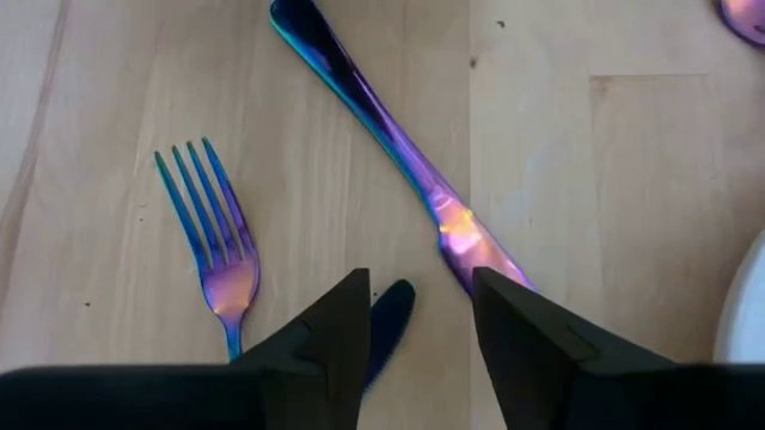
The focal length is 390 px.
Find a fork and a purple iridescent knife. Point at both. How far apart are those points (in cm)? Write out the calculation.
Fork: at (227, 263), depth ≈ 14.9 cm
Purple iridescent knife: at (471, 250), depth ≈ 14.2 cm
Difference in the image plane ≈ 9.2 cm
Depth difference = 14.9 - 14.2 = 0.7 cm
Straight-line distance = √(difference in the image plane² + depth difference²) = √(9.2² + 0.7²) = 9.2 cm
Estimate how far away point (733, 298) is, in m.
0.116
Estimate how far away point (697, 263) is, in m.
0.136
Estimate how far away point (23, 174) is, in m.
0.165
